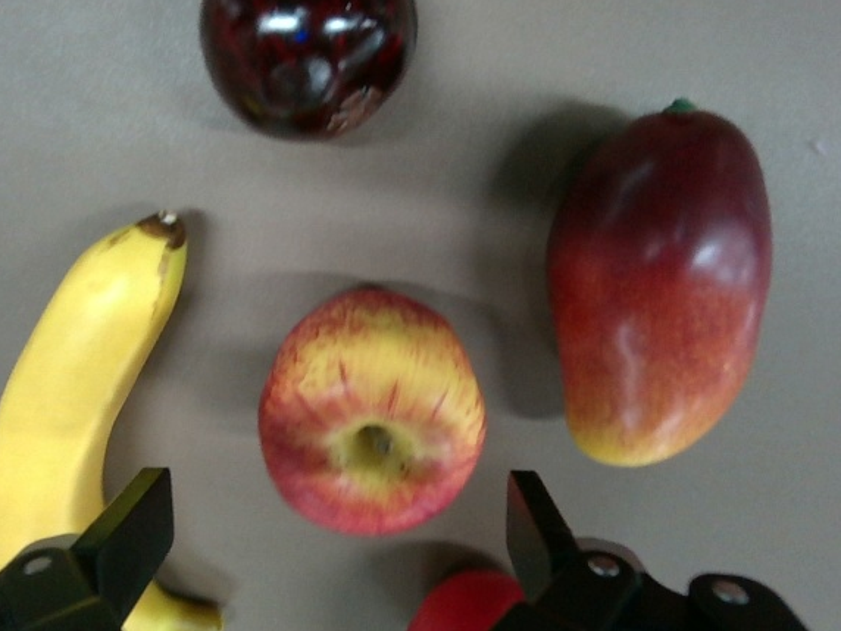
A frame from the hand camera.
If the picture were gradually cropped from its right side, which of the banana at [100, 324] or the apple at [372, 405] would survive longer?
the banana
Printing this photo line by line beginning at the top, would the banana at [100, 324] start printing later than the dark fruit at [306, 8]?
yes
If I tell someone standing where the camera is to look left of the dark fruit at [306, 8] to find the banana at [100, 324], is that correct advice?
yes
